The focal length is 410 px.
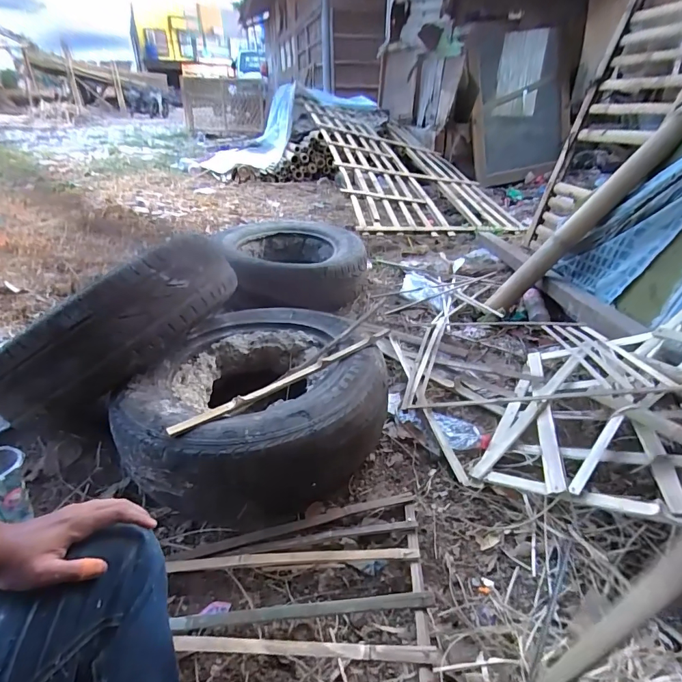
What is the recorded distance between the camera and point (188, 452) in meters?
0.679

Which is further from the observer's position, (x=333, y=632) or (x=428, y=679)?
(x=333, y=632)

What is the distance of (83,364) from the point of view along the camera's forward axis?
2.697 feet

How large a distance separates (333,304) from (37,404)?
3.257 ft

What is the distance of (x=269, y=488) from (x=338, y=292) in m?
0.958

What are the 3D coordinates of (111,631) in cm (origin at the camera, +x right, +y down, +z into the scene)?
(-22.8, 28.9, 41.2)

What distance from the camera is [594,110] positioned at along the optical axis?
6.630ft

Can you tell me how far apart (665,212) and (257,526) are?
56.47 inches

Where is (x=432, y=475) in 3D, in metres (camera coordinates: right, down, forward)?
(0.194, 0.285, 0.880)

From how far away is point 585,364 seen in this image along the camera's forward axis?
99.3 cm

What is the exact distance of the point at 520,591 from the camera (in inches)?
26.34

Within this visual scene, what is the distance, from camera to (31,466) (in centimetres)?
91.1

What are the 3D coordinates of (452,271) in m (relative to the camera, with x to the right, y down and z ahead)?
(0.487, -0.304, 1.817)

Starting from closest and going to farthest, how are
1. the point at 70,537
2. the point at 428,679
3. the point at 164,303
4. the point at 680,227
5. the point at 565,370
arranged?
1. the point at 70,537
2. the point at 428,679
3. the point at 164,303
4. the point at 565,370
5. the point at 680,227

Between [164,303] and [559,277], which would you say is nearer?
[164,303]

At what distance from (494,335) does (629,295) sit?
419mm

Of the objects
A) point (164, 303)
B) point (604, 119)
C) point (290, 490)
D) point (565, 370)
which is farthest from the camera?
point (604, 119)

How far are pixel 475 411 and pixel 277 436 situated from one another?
578mm

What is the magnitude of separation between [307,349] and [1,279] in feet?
4.649

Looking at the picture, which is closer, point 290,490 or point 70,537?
point 70,537

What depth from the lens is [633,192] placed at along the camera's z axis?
54.82 inches

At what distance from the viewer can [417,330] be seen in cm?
145.2

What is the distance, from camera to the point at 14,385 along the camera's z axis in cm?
82.7
